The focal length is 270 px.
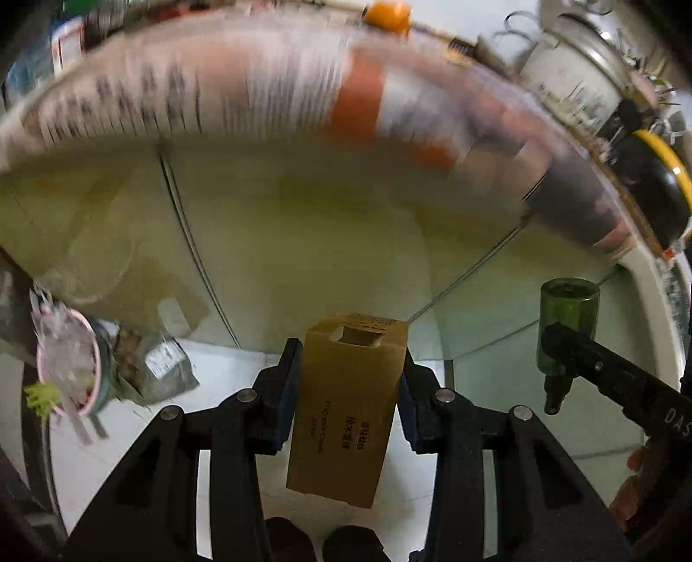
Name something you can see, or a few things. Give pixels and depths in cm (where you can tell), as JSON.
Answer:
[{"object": "white tiled floor", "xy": [108, 454]}, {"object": "desk", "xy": [260, 87], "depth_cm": 10.3}, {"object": "brown cardboard box", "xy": [346, 411], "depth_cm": 9.2}, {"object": "crumpled grey packet", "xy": [164, 368], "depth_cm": 58.8}, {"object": "pink bowl", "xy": [69, 368]}]

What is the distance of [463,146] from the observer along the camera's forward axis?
0.429 ft

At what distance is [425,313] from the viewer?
1.411ft

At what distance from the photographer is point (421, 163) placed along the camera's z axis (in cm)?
14.5

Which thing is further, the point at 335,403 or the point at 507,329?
the point at 507,329

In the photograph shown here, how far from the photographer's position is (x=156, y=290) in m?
0.37

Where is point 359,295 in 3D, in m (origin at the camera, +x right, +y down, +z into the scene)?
(0.018, 0.022, 0.363)

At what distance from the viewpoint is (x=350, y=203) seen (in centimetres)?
20.1

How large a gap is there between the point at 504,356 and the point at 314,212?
0.63 metres

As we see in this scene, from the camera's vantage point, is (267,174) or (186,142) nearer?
(186,142)

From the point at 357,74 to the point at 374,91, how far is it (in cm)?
1.4

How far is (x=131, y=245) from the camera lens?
24.6 cm

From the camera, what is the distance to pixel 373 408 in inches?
3.57

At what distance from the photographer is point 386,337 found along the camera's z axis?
0.10 m

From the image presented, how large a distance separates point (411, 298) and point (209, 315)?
0.37m

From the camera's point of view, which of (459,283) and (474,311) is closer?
(459,283)

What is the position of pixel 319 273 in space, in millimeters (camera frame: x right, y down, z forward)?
(-31, -7, 306)

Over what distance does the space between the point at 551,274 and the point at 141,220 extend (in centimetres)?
51.4
